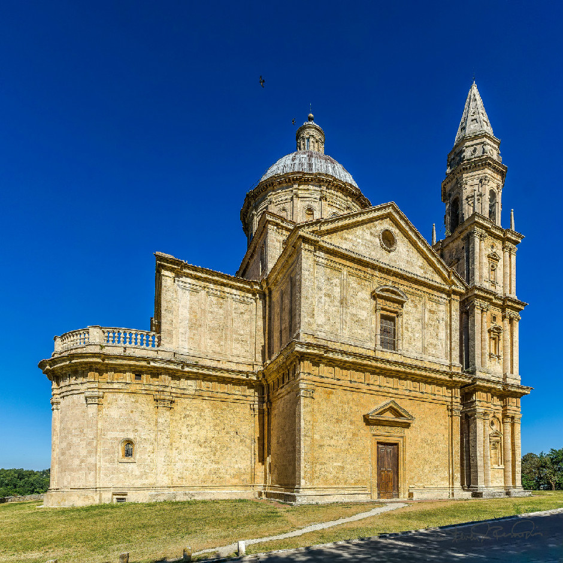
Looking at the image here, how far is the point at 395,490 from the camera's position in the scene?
72.2 feet

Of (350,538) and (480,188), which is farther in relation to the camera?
(480,188)

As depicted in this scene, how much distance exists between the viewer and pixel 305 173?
33.7 meters

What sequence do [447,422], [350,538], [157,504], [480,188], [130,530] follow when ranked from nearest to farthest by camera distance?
[350,538]
[130,530]
[157,504]
[447,422]
[480,188]

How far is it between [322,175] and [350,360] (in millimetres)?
16603

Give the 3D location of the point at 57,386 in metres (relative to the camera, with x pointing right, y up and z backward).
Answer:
(-10.42, -4.89, -22.41)

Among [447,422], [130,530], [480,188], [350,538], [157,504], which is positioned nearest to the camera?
[350,538]

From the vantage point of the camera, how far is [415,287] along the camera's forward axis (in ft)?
84.0

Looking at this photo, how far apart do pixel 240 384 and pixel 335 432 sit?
5.82m

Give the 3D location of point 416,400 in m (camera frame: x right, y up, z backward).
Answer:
(6.64, -5.84, -23.66)

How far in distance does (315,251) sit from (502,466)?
16.2 m

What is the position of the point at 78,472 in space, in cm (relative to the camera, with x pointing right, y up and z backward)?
(-866, -815, -2048)

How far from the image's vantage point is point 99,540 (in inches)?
482

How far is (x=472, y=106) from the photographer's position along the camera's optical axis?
3462 cm

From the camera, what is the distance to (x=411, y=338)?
24.8 metres

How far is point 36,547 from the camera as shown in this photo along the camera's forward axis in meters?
11.8

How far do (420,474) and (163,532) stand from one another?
46.2 feet

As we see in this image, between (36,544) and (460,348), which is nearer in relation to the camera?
(36,544)

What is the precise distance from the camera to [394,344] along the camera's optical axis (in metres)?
24.3

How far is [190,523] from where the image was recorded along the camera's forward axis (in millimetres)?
14305

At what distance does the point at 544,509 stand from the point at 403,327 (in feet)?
32.2

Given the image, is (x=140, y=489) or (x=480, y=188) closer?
(x=140, y=489)

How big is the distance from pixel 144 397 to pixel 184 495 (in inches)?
183
